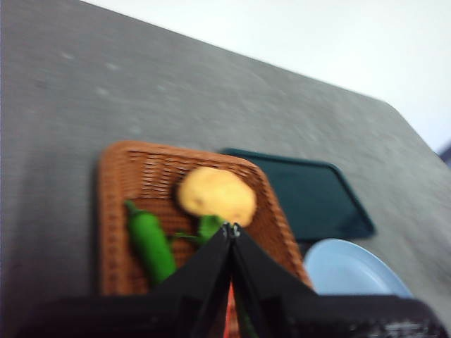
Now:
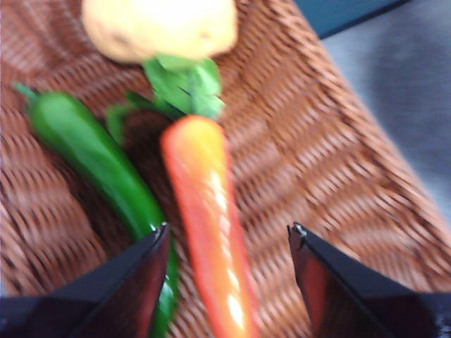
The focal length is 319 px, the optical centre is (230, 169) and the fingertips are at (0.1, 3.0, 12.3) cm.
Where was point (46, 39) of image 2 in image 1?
[144, 185]
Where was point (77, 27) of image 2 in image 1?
[166, 186]
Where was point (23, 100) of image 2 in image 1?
[129, 211]
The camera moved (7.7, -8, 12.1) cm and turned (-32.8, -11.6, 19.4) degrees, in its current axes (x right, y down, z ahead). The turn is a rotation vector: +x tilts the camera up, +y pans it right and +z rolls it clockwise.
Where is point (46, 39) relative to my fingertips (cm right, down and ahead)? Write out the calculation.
Same point in image 1: (144, 185)
Lens distortion: small
With the camera's turn undone = (144, 185) rotated by (32.8, 11.6, -19.4) degrees = (182, 13)
Shift in x = 182 - 46 = 136 px
Pixels from centre = 182 - 230 = -48 px
Depth = (focal length · move right - pixels from centre · move ahead) / shift = (319 · 7.7 - (-48) · 12.1) / 136 = (2456.3 - (-580.8)) / 136 = 3037.1 / 136 = 22.3 cm
Right of the camera = (x - centre x) · depth / focal length = (46 - 230) · 22.3 / 319 = -12.9 cm
Down from the camera = (y - centre y) · depth / focal length = (39 - 169) · 22.3 / 319 = -9.1 cm
Offset = (right, down, depth) - fingertips = (-12.9, -9.1, 22.3) - (0.1, 3.0, 12.3) = (-13.0, -12.1, 10.0) cm
Between the fingers? no
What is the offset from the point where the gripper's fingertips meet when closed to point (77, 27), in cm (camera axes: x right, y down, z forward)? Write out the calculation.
Same point in image 1: (166, 186)
Lens distortion: small
With the camera's turn undone = (166, 186) rotated by (32.8, 11.6, -19.4) degrees = (204, 4)
Shift in x = 204 - 77 = 127 px
Pixels from centre = 204 - 230 = -26 px
Depth = (focal length · move right - pixels from centre · move ahead) / shift = (319 · 7.7 - (-26) · 12.1) / 127 = (2456.3 - (-314.6)) / 127 = 2770.9 / 127 = 21.8 cm
Right of the camera = (x - centre x) · depth / focal length = (77 - 230) · 21.8 / 319 = -10.5 cm
Down from the camera = (y - centre y) · depth / focal length = (27 - 169) · 21.8 / 319 = -9.7 cm
Offset = (right, down, depth) - fingertips = (-10.5, -9.7, 21.8) - (0.1, 3.0, 12.3) = (-10.6, -12.7, 9.5) cm
Between the fingers? no
